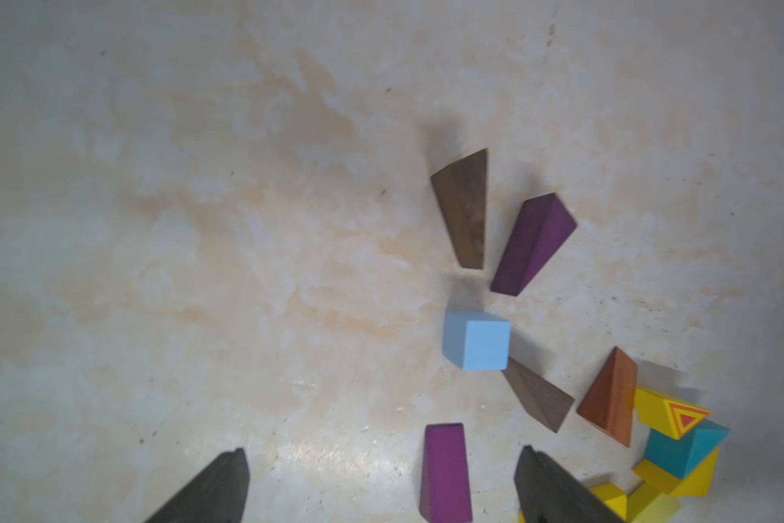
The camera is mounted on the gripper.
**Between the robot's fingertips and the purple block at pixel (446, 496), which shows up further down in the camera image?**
the purple block at pixel (446, 496)

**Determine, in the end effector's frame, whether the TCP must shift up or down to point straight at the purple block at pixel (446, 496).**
down

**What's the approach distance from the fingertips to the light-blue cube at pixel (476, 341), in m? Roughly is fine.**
0.09 m

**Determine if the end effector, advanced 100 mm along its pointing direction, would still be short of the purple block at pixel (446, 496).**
no

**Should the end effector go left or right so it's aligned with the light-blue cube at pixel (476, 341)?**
right

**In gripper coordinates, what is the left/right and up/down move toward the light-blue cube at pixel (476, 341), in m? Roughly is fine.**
right by 0.06 m / down by 0.02 m

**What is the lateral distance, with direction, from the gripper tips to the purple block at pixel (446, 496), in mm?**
right by 49 mm

